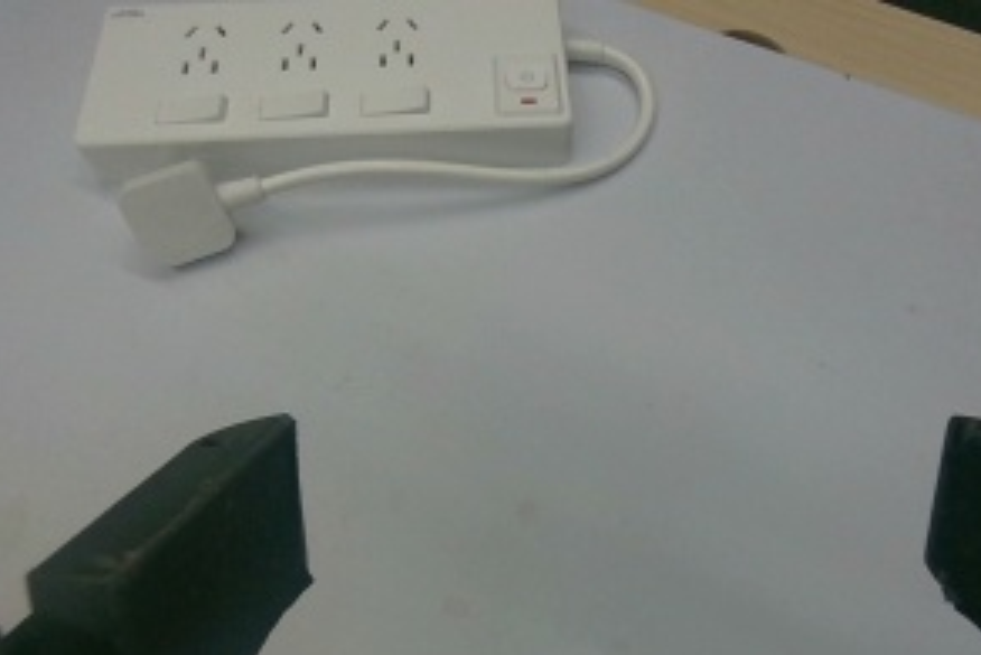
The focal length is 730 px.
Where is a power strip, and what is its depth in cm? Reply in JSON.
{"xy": [257, 89], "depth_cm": 32.0}
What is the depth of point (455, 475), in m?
0.273
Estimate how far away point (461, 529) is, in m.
0.265
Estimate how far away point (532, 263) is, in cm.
31.2
